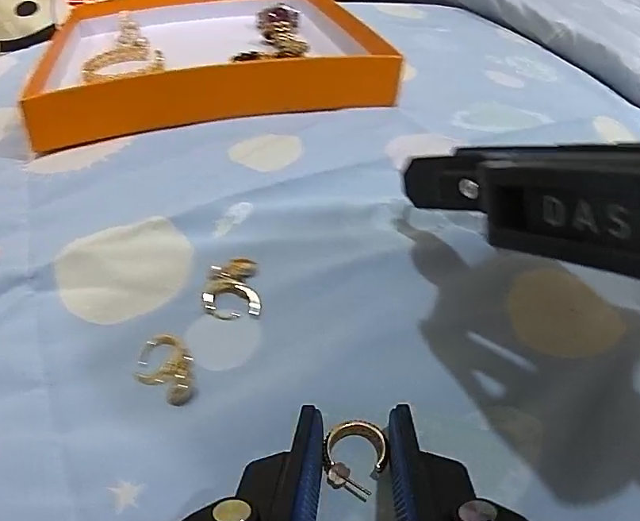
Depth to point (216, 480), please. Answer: About 119 mm.
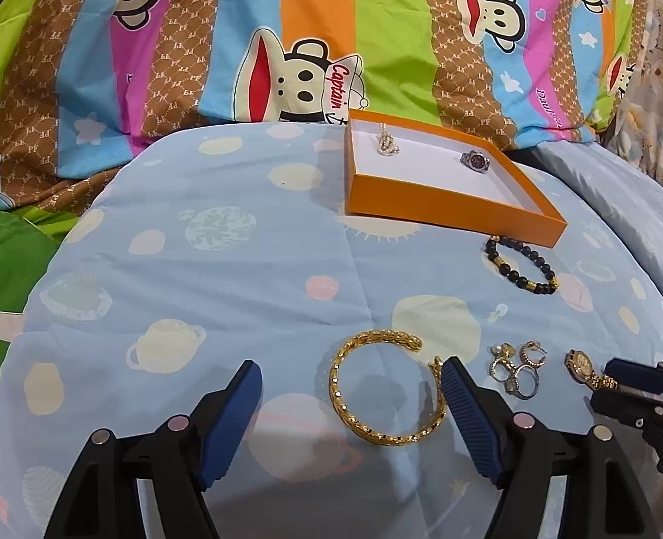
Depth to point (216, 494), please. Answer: About 88 mm.
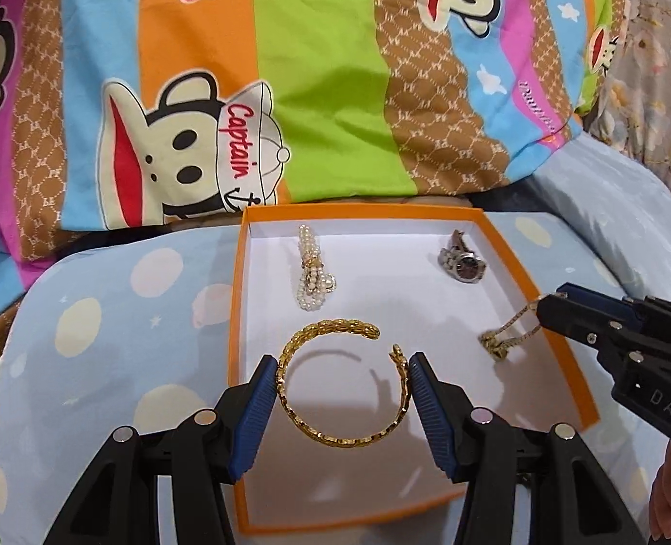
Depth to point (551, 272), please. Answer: About 241 mm.
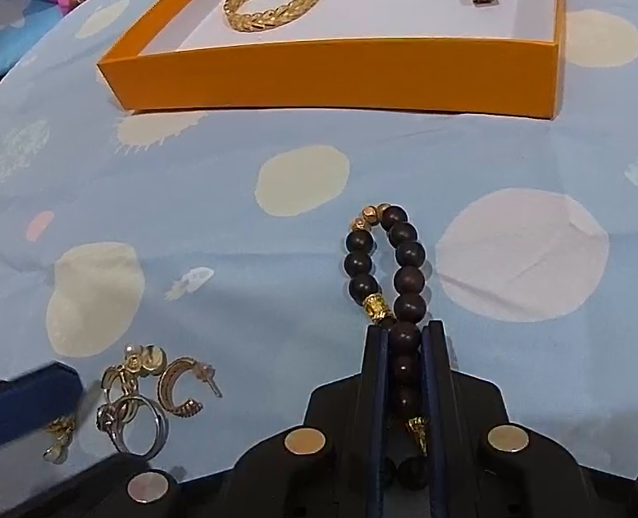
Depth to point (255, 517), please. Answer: About 66 mm.
